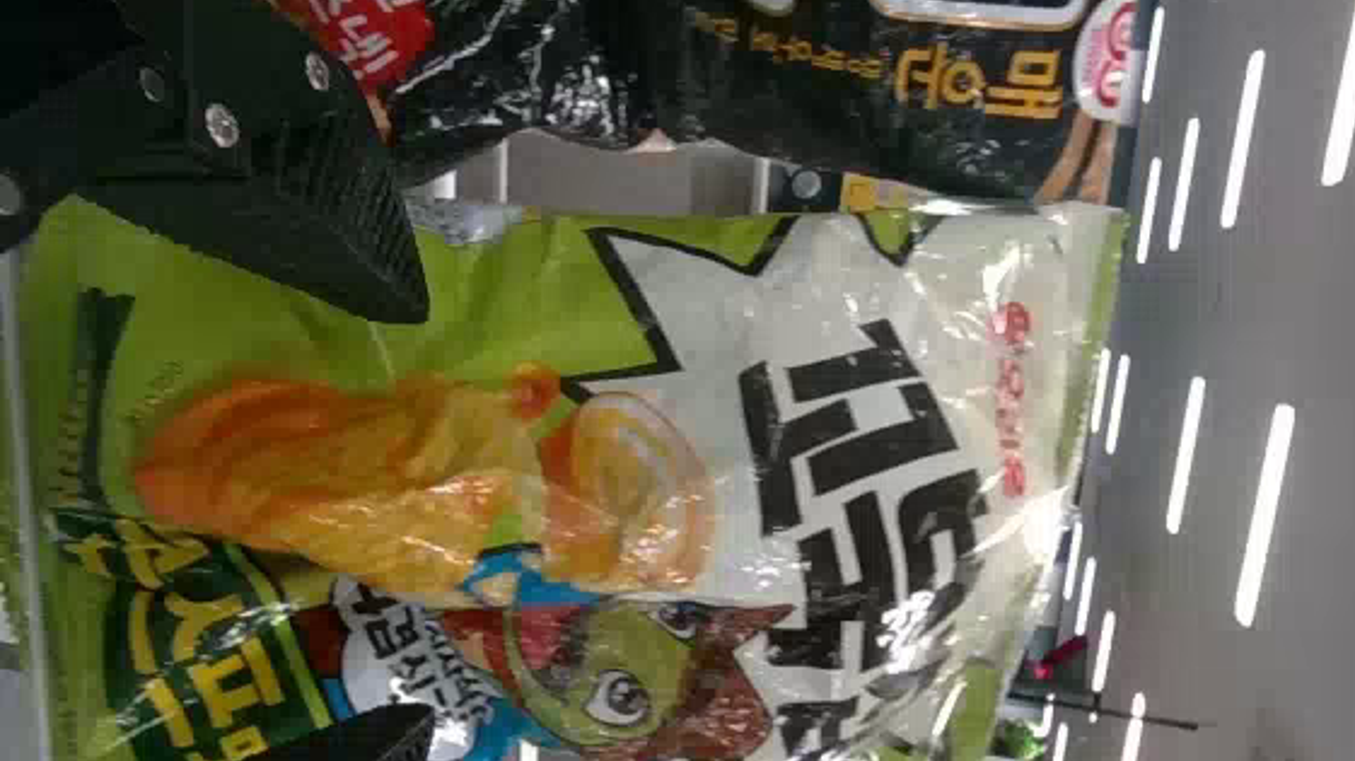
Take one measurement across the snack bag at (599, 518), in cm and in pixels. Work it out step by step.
Physical span ≈ 20.9 cm
Edges: (46, 517), (1058, 519)
Span in pixels = sqrt((1058 - 46)^2 + (519 - 517)^2) = 1012 px
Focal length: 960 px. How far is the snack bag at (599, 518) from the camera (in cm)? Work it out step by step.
Depth = focal length * physical span / span in pixels = 960 * 20.9 / 1012 = 19.8 cm
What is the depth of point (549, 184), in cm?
23.1
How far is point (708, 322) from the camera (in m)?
0.20
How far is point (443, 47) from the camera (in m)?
0.19
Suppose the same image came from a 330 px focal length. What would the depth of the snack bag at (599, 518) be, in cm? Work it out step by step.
Depth = focal length * physical span / span in pixels = 330 * 20.9 / 1012 = 6.8 cm
